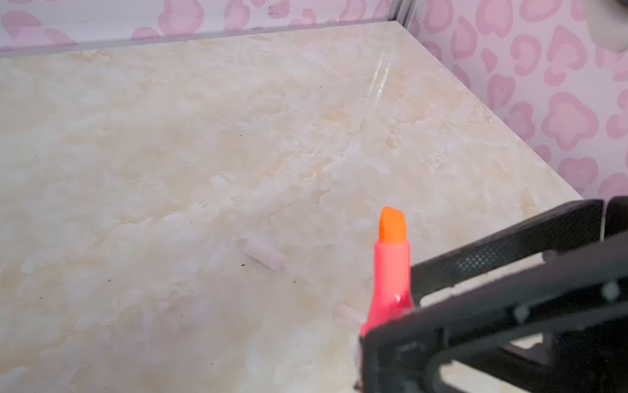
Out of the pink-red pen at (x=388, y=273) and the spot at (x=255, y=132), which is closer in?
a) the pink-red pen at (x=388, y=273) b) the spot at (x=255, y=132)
a
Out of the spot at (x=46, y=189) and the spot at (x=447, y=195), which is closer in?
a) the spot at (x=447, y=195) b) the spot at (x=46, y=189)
b
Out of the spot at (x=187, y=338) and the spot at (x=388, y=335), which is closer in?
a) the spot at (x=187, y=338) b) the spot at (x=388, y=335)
b
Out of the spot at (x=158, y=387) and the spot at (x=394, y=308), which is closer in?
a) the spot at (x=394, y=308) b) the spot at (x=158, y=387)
a
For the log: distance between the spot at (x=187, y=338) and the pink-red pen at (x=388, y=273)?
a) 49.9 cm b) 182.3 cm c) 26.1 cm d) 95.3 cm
c
